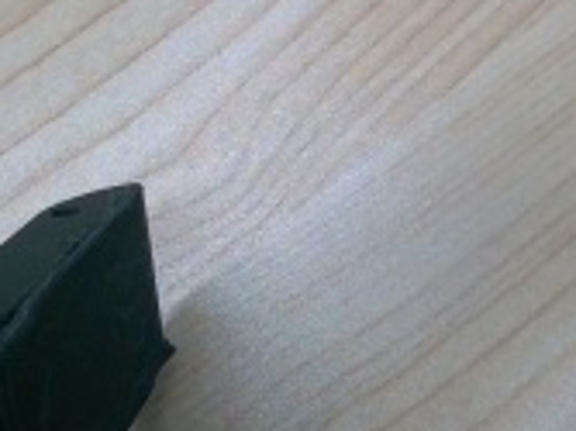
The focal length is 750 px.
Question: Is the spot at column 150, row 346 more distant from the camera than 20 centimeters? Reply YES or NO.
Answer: NO

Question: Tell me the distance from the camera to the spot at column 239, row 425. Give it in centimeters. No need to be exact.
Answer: 10 centimeters

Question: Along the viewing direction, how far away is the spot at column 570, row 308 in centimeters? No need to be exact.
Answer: 10 centimeters

